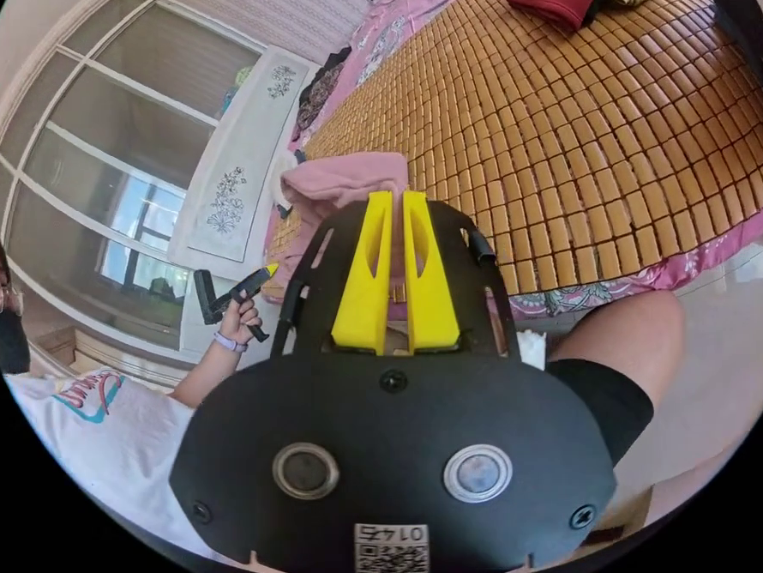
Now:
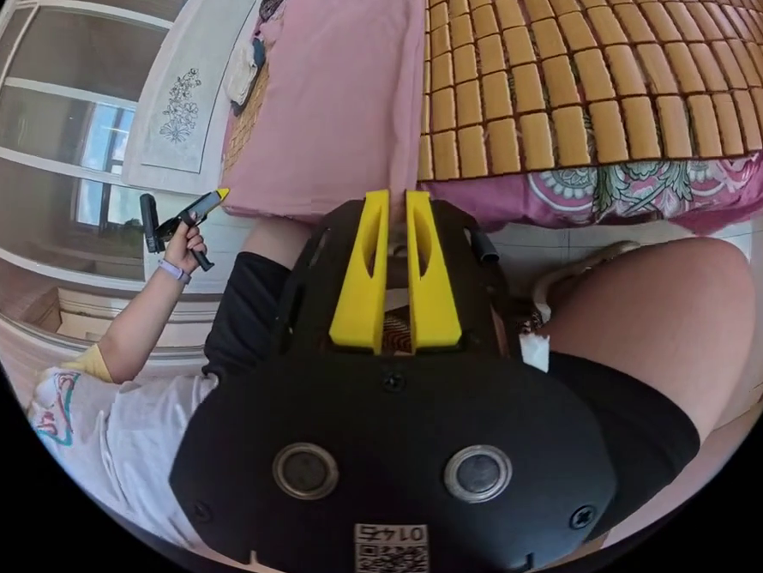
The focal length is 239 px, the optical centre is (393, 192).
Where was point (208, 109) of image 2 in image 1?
[252, 206]
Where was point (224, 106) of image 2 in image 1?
[266, 206]
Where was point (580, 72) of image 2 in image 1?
[532, 238]
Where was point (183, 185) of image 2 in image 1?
[227, 271]
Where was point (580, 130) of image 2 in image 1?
[531, 273]
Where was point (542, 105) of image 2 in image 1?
[511, 260]
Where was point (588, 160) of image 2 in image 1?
[535, 289]
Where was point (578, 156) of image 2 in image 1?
[529, 287]
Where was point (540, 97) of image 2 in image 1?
[510, 254]
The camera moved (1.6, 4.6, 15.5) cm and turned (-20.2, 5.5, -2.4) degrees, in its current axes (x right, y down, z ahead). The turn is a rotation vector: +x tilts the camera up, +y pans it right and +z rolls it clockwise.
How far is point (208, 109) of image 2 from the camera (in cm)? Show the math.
In image 1: (252, 206)
Lens distortion: too large to triangulate
Estimated depth: about 100.5 cm
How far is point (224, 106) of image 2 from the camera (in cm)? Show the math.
In image 1: (266, 206)
Lens distortion: too large to triangulate
Estimated depth: about 106.1 cm
